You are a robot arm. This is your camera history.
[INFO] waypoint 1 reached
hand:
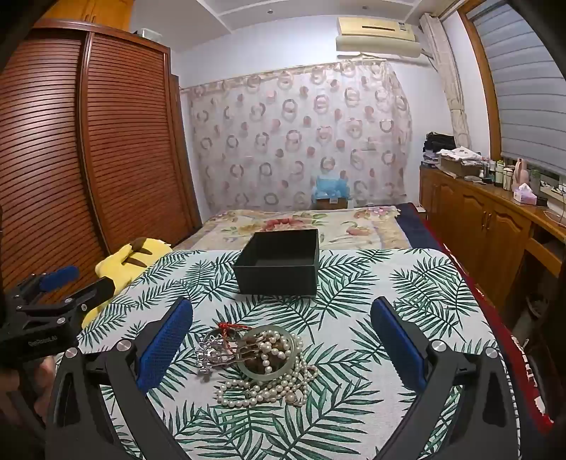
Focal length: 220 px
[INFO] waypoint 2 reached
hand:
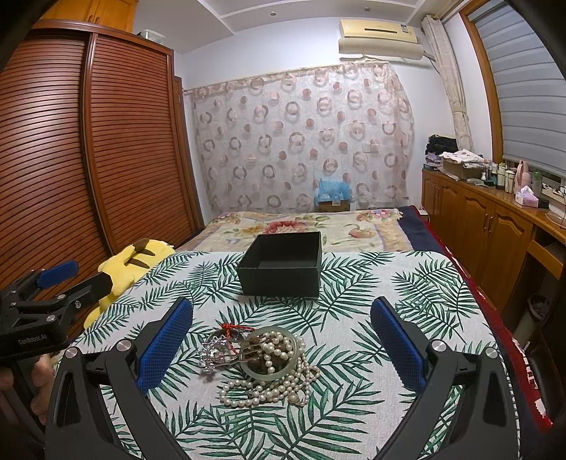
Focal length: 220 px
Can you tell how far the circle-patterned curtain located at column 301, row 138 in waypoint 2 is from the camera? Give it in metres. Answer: About 2.00 meters.
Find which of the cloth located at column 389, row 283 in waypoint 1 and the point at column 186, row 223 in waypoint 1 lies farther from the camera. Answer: The point at column 186, row 223 in waypoint 1.
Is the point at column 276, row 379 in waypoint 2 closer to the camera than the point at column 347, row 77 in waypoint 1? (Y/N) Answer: Y.
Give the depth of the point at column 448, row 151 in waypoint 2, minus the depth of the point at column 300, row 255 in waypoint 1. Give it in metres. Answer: 1.03 meters.
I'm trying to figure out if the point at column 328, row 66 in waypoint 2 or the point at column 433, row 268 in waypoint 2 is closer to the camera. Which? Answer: The point at column 433, row 268 in waypoint 2.
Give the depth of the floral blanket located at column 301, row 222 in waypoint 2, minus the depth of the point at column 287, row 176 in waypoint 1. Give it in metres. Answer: -0.75 meters.
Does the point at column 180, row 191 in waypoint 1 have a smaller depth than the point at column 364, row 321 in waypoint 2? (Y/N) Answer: N.
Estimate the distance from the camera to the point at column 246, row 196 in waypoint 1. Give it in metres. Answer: About 2.33 meters.
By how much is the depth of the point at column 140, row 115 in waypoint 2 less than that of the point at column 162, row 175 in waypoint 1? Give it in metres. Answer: 0.27 meters.
